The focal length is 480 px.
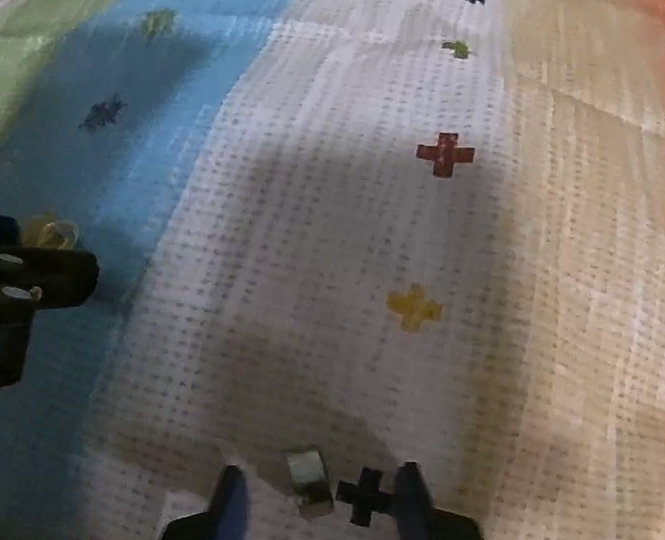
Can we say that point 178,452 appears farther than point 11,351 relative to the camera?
Yes

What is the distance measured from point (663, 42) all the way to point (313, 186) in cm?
24.5

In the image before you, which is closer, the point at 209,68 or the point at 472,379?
the point at 472,379

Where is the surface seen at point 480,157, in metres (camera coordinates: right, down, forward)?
(0.052, -0.042, 0.163)

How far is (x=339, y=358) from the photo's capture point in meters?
0.134

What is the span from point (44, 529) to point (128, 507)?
3.3 centimetres

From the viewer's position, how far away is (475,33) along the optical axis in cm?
19.7

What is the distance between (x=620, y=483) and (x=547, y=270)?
2.84 inches

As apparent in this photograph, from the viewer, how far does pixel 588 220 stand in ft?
0.508

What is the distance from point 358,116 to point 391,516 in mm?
135

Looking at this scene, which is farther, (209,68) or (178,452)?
(209,68)

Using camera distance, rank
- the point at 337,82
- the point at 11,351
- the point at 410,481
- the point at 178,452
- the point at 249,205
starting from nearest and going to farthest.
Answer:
1. the point at 11,351
2. the point at 410,481
3. the point at 178,452
4. the point at 249,205
5. the point at 337,82

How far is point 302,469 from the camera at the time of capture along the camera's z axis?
118 millimetres

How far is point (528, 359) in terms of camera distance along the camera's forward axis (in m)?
0.133

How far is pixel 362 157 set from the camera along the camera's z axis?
16.4 centimetres

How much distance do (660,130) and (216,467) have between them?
0.753 ft

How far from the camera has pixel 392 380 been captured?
0.428 feet

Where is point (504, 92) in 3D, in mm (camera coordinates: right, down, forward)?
(69, -75, 179)

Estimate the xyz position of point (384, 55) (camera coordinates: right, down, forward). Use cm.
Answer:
(2.1, -9.1, 18.7)

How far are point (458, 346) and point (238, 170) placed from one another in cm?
9.4

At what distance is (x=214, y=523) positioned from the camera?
3.33 inches

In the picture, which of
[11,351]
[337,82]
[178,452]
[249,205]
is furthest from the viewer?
[337,82]

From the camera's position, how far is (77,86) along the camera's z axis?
192 mm
